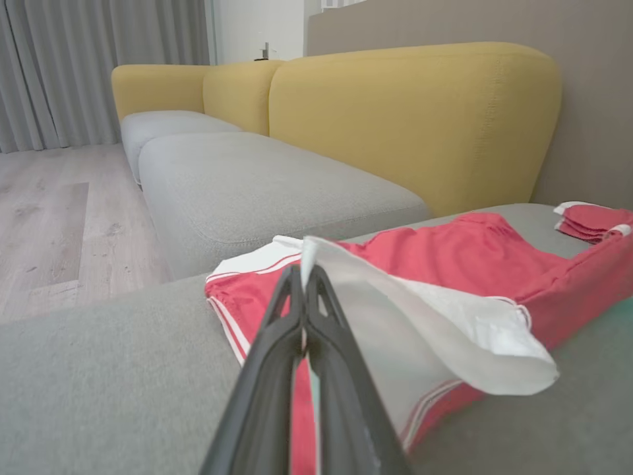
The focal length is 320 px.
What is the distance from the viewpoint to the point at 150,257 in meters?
1.121

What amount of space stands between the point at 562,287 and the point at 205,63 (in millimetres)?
3610

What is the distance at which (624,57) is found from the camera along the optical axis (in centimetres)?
69.0

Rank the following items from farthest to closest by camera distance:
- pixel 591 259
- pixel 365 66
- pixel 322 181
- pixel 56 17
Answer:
pixel 56 17
pixel 365 66
pixel 322 181
pixel 591 259

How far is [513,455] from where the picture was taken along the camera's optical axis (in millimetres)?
188

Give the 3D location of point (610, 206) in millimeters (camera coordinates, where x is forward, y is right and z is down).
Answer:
(767, 698, -73)

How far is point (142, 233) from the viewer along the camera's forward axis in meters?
1.287

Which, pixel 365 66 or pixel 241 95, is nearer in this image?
pixel 365 66

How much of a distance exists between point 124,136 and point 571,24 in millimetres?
2134

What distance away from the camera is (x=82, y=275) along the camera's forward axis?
3.269 ft

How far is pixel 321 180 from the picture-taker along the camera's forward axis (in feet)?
2.603

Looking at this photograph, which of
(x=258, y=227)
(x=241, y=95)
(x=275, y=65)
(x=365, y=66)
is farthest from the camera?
(x=241, y=95)

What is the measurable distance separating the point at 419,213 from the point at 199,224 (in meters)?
0.481

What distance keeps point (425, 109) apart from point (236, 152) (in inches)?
22.63

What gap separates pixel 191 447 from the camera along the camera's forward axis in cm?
18.2

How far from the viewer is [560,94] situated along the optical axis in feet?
2.555

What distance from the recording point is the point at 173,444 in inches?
7.20

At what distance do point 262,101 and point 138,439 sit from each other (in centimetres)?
162.4

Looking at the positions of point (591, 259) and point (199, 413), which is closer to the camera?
point (199, 413)

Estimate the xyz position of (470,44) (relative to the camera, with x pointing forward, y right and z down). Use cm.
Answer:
(77.4, 36.1, -45.4)

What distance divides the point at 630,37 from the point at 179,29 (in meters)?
3.320

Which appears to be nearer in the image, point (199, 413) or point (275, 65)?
point (199, 413)

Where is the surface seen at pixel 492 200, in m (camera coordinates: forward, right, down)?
(0.780, 0.419, -0.087)
